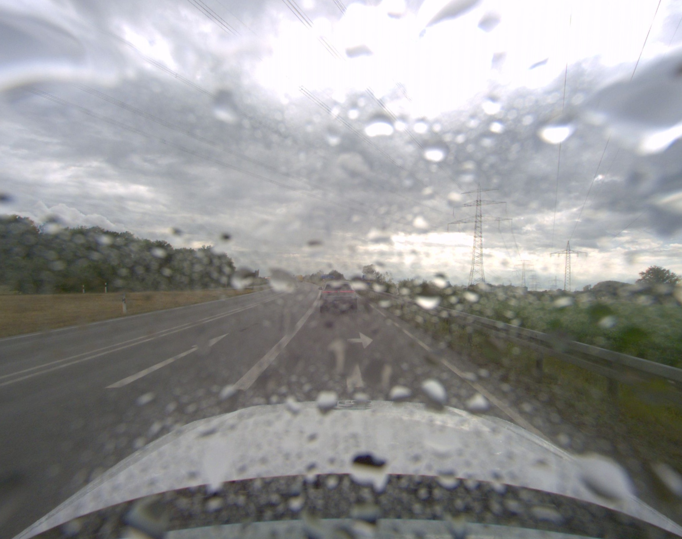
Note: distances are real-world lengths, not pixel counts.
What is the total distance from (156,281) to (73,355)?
68.3 meters

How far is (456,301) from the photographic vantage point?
14418mm

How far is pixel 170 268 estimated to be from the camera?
229 ft

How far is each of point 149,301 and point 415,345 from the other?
22714mm

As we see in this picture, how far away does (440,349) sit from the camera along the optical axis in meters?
6.74

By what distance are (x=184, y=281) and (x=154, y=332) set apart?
65.5 metres

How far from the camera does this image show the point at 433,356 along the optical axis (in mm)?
6140

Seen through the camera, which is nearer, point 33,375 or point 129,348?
point 33,375

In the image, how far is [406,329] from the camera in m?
9.65

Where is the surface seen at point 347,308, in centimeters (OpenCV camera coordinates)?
(30, 168, 1398)

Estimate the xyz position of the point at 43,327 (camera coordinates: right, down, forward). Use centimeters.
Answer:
(-1015, 196, 1084)

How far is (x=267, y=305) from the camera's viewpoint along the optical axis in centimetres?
1995

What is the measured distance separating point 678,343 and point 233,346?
25043 millimetres

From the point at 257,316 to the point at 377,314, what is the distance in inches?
203

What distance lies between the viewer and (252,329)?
399 inches

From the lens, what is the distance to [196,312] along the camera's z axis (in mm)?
15499

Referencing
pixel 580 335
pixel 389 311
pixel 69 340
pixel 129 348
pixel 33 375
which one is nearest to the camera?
pixel 33 375

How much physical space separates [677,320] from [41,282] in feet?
284

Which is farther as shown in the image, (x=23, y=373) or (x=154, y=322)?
(x=154, y=322)

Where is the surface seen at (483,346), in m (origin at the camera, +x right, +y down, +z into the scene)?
(3.26, 1.74, 7.25)

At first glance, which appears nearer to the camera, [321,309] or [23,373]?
[23,373]

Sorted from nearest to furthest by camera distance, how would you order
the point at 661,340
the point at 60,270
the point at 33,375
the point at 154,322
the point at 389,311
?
the point at 33,375 < the point at 154,322 < the point at 389,311 < the point at 661,340 < the point at 60,270

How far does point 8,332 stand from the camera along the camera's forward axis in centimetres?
993
